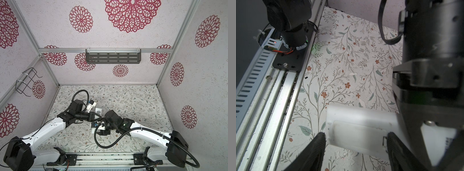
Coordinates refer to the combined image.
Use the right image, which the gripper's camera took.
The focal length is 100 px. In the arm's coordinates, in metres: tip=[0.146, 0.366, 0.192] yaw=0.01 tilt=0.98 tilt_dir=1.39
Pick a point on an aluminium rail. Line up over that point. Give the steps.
Aluminium rail: at (279, 96)
Spot straight below the gripper: (352, 137)
Gap right in the image ≈ -0.152 m
Gap up in the image ≈ 0.088 m
Image right, in the arm's axes = (cos(yaw), sin(yaw)) = (cos(0.01), sin(0.01)) = (1.000, 0.010)
Image up, in the arm's axes = (-sin(yaw), cos(yaw)) = (-0.010, 1.000)
Move = gap right * image right + gap up * image up = -0.152 * (1.000, 0.010) + 0.088 * (-0.010, 1.000) = (-0.153, 0.086) m
Target = tip + move = (0.146, 0.366) + (-0.153, 0.086) = (-0.007, 0.452) m
Distance to move = sqrt((-0.153)^2 + 0.086^2) = 0.176 m
Lined up before moving (within 0.02 m)? 0.176 >= 0.02, so no
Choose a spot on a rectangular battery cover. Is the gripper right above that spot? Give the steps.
Rectangular battery cover: at (358, 132)
Spot straight below the gripper: (352, 137)
Gap right in the image ≈ 0.004 m
Gap up in the image ≈ 0.005 m
Image right, in the arm's axes = (cos(yaw), sin(yaw)) = (cos(0.01), sin(0.01)) = (1.000, 0.010)
Image up, in the arm's axes = (-sin(yaw), cos(yaw)) = (-0.010, 1.000)
Move = gap right * image right + gap up * image up = 0.004 * (1.000, 0.010) + 0.005 * (-0.010, 1.000) = (0.004, 0.005) m
Target = tip + move = (0.146, 0.366) + (0.004, 0.005) = (0.150, 0.371) m
Distance to move = sqrt(0.004^2 + 0.005^2) = 0.006 m
Lined up (within 0.02 m)? 0.006 < 0.02, so yes
